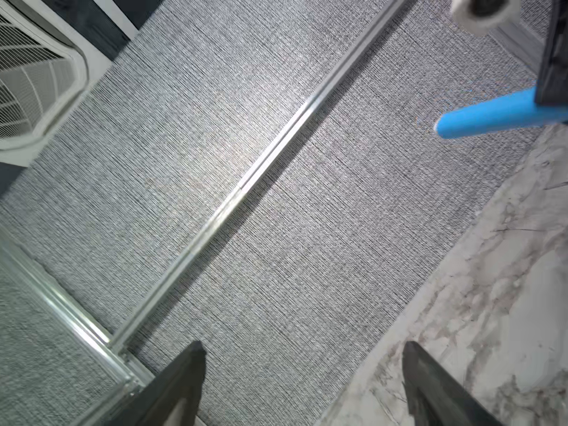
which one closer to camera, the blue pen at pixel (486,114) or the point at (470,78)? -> It looks like the blue pen at pixel (486,114) is nearer.
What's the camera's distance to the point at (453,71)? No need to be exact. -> I'd say 61 centimeters.
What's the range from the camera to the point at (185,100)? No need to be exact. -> Estimated at 66 centimeters.
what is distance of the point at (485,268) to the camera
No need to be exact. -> 40 centimeters, roughly.
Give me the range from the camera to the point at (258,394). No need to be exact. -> The depth is 60 centimeters.
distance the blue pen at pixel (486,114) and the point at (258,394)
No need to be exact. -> 70 centimeters
